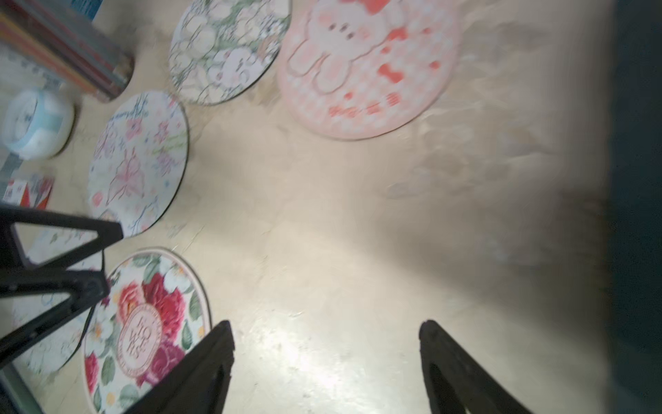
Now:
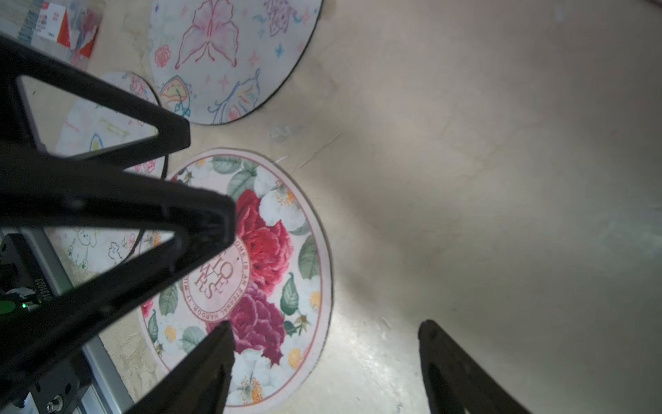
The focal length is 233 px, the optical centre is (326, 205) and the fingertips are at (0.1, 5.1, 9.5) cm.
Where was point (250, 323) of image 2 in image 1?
[164, 365]
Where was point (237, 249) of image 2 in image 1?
[152, 315]
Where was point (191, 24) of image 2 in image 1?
[114, 176]
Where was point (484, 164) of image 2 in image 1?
[274, 223]
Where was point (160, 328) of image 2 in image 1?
[103, 397]
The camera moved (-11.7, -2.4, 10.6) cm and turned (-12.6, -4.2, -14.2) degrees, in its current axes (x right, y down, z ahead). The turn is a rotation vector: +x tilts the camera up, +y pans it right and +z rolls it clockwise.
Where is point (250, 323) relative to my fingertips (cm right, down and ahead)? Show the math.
Same point in image 1: (164, 365)
Lens distortion: small
With the camera's turn undone = (164, 365) rotated by (12.6, 4.2, 14.2) degrees = (178, 259)
Shift in x = 178 - 250 = -72 px
Pixels from centre = 178 - 326 = -148 px
Depth = (focal length * move right - pixels from centre * move ahead) / shift = (233 * (-11.7) - (-148) * 10.6) / (-72) = (-2726.1 - (-1568.8)) / (-72) = -1157.3 / (-72) = 16.1 cm
Right of the camera ~ -5.3 cm
Down from the camera ~ 7.7 cm
From the fingertips = (right, down, depth) - fingertips = (-5.3, 7.7, 16.1) - (0.1, 5.1, 9.5) = (-5.4, 2.6, 6.6) cm
Between the fingers? no
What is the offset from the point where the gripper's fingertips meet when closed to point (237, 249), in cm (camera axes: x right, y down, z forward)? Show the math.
Same point in image 1: (152, 315)
Lens distortion: small
With the camera's turn undone = (152, 315) rotated by (12.6, 4.2, 14.2) degrees = (172, 216)
Shift in x = 172 - 237 = -65 px
Pixels from centre = 172 - 326 = -154 px
Depth = (focal length * move right - pixels from centre * move ahead) / shift = (233 * (-11.7) - (-154) * 10.6) / (-65) = (-2726.1 - (-1632.4)) / (-65) = -1093.7 / (-65) = 16.8 cm
Right of the camera ~ -6.5 cm
Down from the camera ~ 3.0 cm
From the fingertips = (right, down, depth) - fingertips = (-6.5, 3.0, 16.8) - (0.1, 5.1, 9.5) = (-6.6, -2.1, 7.3) cm
Between the fingers? no
